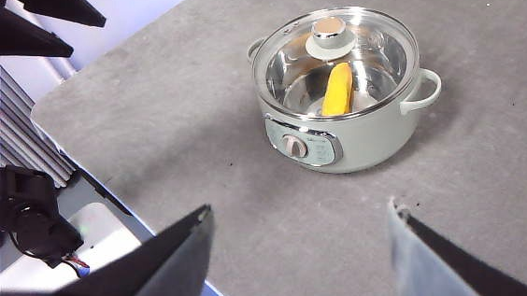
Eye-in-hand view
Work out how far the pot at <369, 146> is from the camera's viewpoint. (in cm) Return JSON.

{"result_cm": 56.6}

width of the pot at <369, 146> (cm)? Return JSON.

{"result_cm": 24.8}

